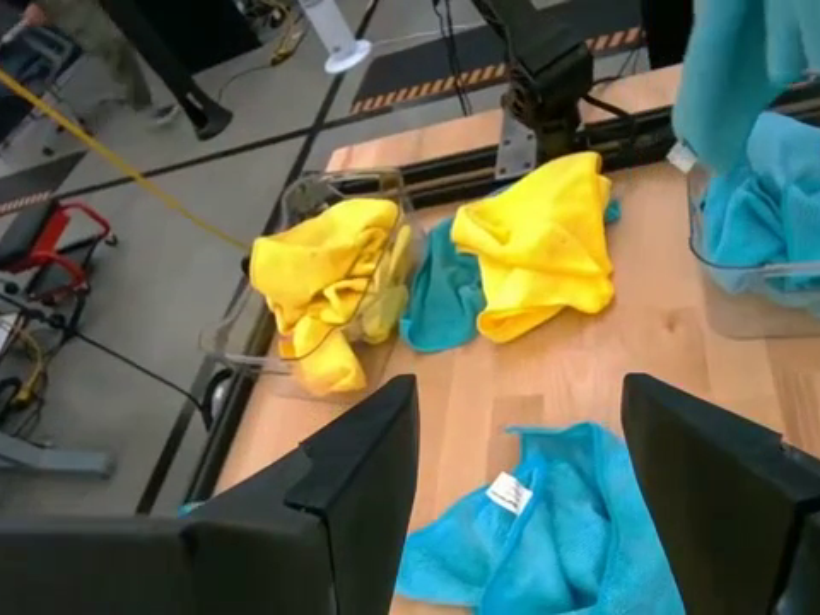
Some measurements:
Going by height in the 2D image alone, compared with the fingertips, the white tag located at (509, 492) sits lower.
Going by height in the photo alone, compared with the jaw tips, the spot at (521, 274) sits higher.
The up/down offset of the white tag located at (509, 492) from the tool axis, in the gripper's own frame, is 196 millimeters down.
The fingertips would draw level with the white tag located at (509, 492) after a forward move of 226 millimeters.
